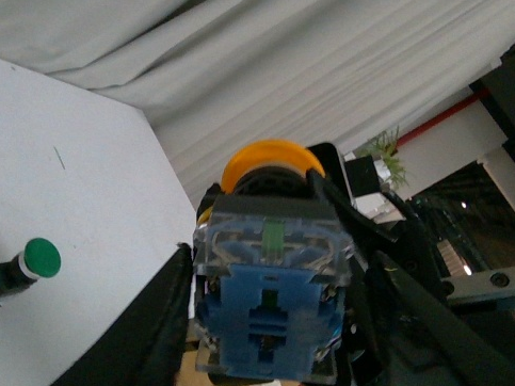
1. TCP to the yellow button at column 270, row 291, side/vertical/depth components?
Move the gripper 0.2 centimetres left, 0.1 centimetres down and 1.3 centimetres back.
